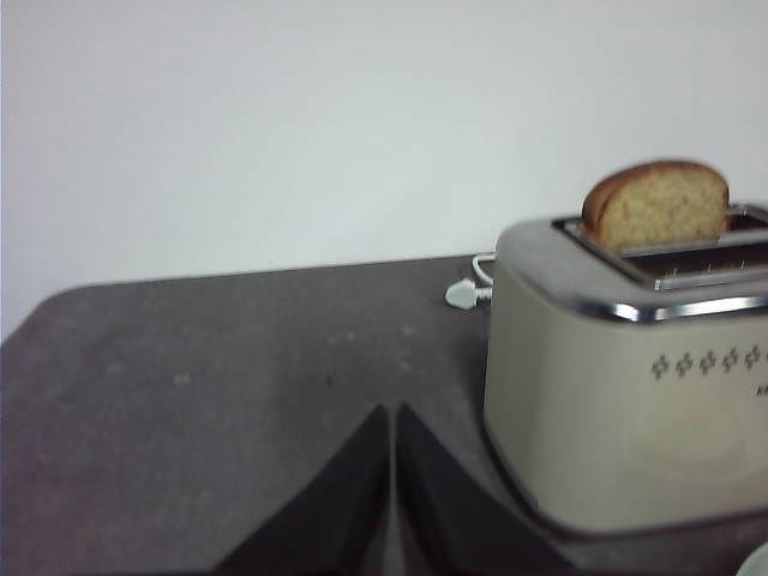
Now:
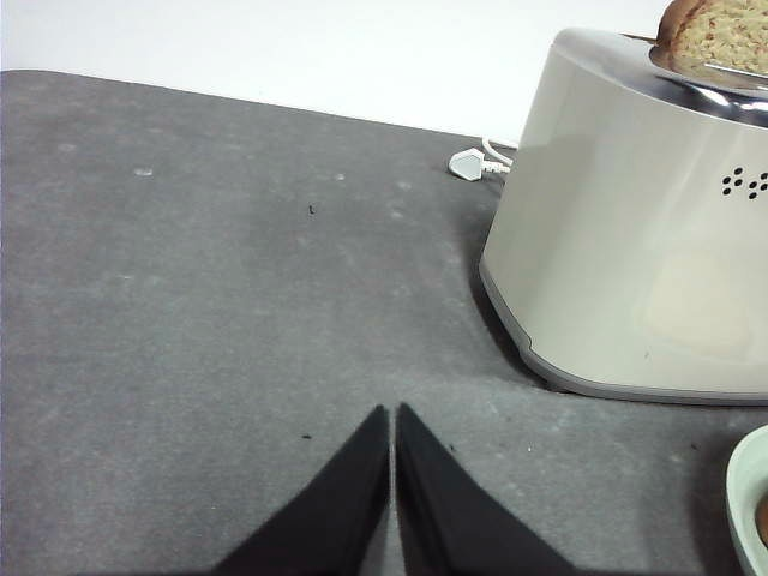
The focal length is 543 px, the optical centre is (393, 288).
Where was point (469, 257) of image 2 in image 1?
[475, 400]
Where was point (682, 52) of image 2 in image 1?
[605, 235]
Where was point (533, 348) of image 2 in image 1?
[540, 505]
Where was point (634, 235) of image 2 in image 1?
[593, 416]
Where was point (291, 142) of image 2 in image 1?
[303, 308]
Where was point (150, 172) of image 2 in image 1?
[187, 376]
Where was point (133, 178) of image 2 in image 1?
[174, 387]
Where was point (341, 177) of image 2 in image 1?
[351, 335]
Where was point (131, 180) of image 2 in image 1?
[173, 390]
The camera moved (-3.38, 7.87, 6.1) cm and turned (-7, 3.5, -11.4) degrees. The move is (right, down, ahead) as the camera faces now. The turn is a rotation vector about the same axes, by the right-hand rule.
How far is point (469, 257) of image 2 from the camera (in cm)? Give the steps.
In image 1: (475, 400)
Lens distortion: small
With the camera's turn undone = (475, 400) rotated by (7, -3.5, 11.4) degrees = (424, 342)
Parallax in y = 342 - 257 = 85 px
Pixels from centre = 342 - 288 = 54 px
Depth = (focal length · move down - pixels from centre · move ahead) / parallax = (543 · 7.87 - 54 · 6.1) / 85 = (4273.41 - 329.4) / 85 = 3944.01 / 85 = 46.4 cm
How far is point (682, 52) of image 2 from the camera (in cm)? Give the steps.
In image 1: (605, 235)
Lens distortion: small
With the camera's turn undone = (605, 235) rotated by (7, -3.5, 11.4) degrees = (583, 209)
Parallax in y = 209 - 52 = 157 px
Pixels from centre = 209 - 288 = -79 px
Depth = (focal length · move down - pixels from centre · move ahead) / parallax = (543 · 7.87 - (-79) · 6.1) / 157 = (4273.41 - (-481.9)) / 157 = 4755.31 / 157 = 30.3 cm
